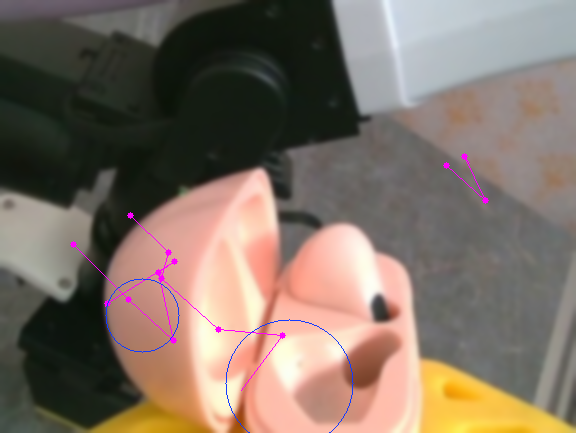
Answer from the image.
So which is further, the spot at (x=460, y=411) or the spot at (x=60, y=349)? the spot at (x=60, y=349)
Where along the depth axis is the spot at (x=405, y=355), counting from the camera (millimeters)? 75 millimetres
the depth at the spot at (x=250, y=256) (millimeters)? 87 millimetres
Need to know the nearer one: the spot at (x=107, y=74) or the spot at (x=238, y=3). the spot at (x=238, y=3)
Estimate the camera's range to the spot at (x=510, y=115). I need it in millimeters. 700 millimetres
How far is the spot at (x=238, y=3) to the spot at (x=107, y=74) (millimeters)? 71 millimetres
